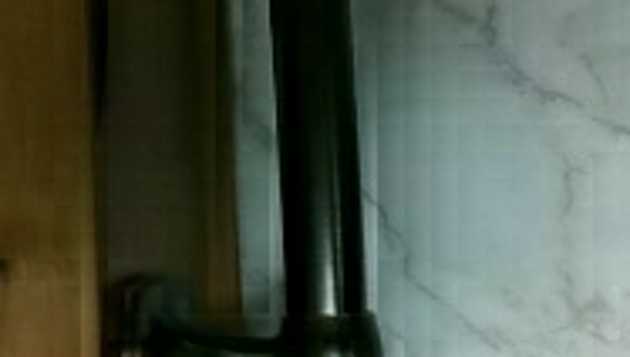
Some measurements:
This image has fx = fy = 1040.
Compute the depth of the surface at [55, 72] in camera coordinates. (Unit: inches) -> It's about 9.3 in away.
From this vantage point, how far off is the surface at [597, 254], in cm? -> Somewhere near 33.6 cm.
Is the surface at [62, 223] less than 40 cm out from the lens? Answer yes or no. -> Yes
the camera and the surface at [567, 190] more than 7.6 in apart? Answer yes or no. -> Yes
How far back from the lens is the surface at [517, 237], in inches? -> Looks like 13.5 in.
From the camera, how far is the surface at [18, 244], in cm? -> Around 23.7 cm.
